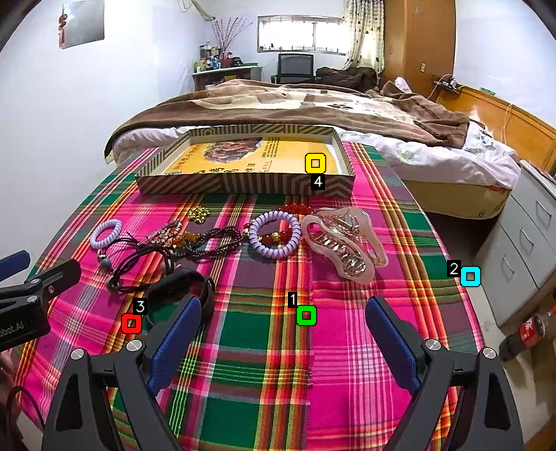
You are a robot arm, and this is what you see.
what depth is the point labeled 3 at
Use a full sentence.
The distance between the lens and the point labeled 3 is 15.7 centimetres.
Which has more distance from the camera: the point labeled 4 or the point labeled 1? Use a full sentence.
Between the point labeled 1 and the point labeled 4, the object deeper in the scene is the point labeled 4.
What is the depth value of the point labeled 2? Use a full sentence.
By my estimate, the point labeled 2 is 74.5 centimetres from the camera.
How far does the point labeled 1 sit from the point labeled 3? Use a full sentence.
The vector from the point labeled 3 to the point labeled 1 has a length of 15.6 centimetres.
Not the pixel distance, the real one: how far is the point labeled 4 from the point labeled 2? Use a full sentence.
The distance separating the point labeled 4 and the point labeled 2 is roughly 97.1 centimetres.
